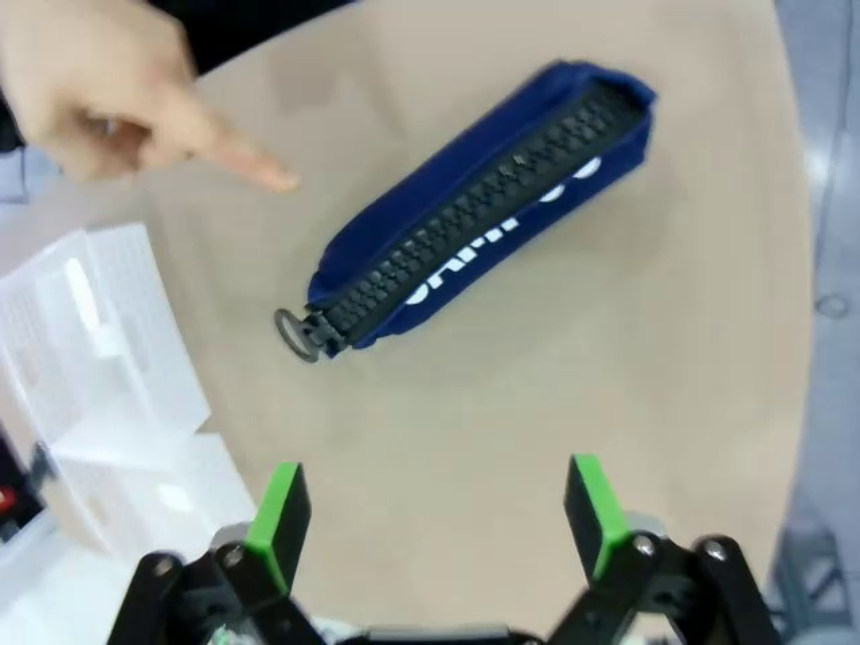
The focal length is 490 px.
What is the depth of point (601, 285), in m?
0.292
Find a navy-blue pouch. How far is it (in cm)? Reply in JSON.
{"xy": [571, 131], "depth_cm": 18.5}
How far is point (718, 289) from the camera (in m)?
0.270
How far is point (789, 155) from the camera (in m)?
0.224
